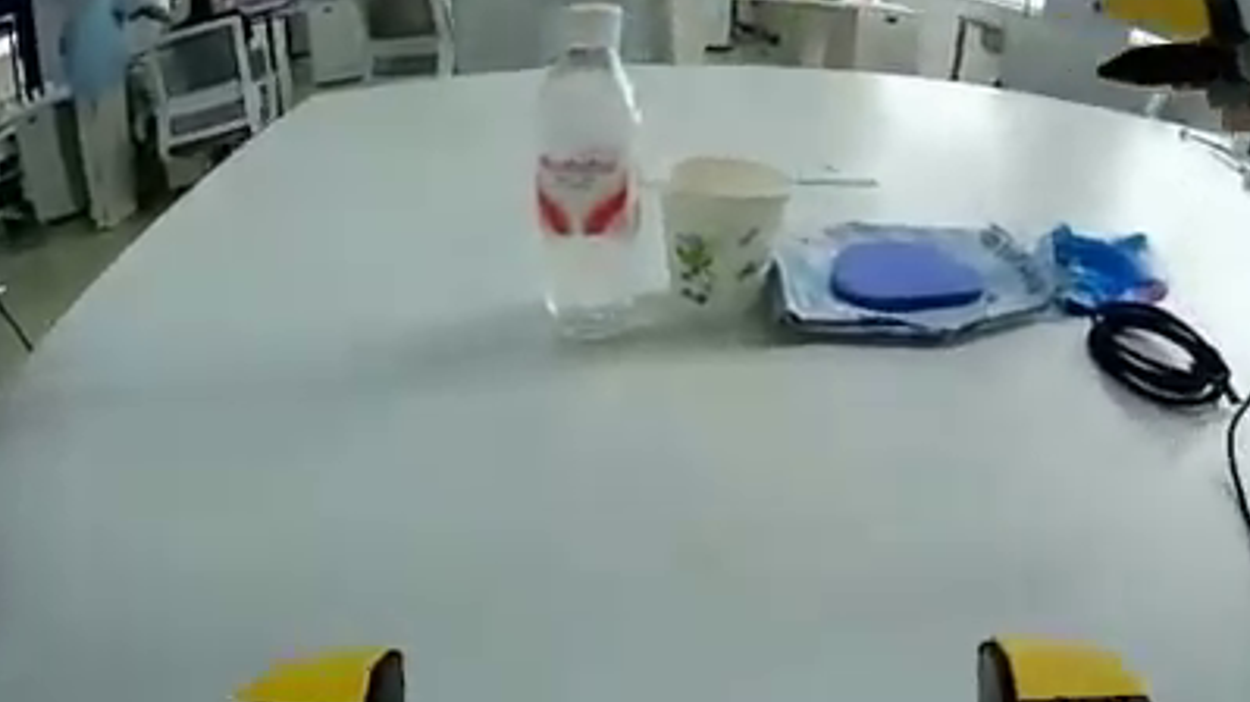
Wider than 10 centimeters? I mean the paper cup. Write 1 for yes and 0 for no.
0
